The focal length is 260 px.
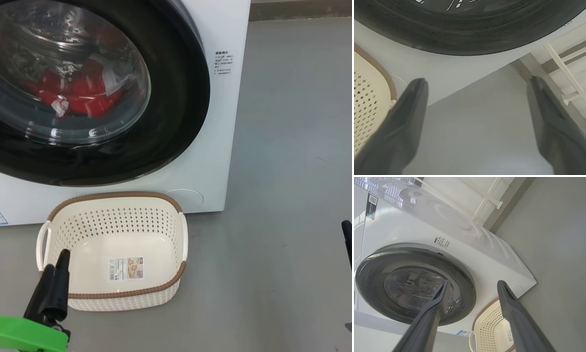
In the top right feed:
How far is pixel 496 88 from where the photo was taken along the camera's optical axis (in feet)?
4.293

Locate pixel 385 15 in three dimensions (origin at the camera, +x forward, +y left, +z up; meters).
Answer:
(0.403, 0.133, 0.114)

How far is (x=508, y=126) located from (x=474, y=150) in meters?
0.343

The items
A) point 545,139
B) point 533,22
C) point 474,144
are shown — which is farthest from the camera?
point 474,144

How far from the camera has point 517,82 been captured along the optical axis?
1.589 meters

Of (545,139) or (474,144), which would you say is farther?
(474,144)

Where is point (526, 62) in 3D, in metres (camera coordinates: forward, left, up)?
(1.667, -0.376, 0.162)

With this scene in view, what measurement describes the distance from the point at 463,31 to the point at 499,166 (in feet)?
2.389

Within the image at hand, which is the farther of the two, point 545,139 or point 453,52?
point 453,52

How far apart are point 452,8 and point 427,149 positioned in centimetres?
46.1

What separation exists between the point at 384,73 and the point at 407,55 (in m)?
0.061

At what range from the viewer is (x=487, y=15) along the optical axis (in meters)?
0.410

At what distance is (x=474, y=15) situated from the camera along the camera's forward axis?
41.4 cm

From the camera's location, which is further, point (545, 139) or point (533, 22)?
point (533, 22)

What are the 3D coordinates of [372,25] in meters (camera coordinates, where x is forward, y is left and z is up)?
(0.414, 0.158, 0.099)

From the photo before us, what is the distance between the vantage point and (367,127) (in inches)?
19.80

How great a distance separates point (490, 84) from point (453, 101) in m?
0.351

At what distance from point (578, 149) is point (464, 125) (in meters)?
0.892

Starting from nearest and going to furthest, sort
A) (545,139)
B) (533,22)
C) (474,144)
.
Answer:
(545,139) < (533,22) < (474,144)

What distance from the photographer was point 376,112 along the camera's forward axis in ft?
1.696

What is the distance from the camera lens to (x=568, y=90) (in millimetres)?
2053

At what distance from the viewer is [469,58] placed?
518mm

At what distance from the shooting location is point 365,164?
7.1cm
